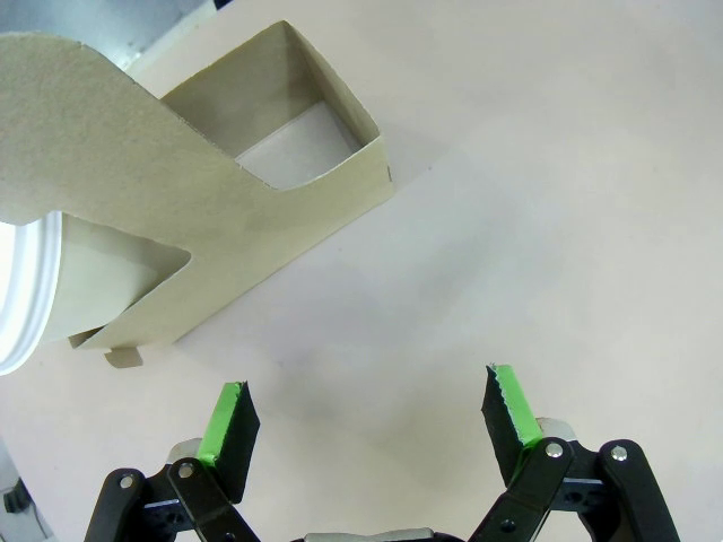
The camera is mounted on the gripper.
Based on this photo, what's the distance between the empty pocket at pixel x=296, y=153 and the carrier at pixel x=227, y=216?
4.5 inches or so.
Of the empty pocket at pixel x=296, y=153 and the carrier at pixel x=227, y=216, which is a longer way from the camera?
the empty pocket
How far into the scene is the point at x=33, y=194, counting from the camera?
I'd estimate 3.5 inches.
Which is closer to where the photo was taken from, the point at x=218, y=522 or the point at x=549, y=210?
The point at x=218, y=522 is nearer the lens.
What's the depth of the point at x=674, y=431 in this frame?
Somewhere near 8.2 inches.
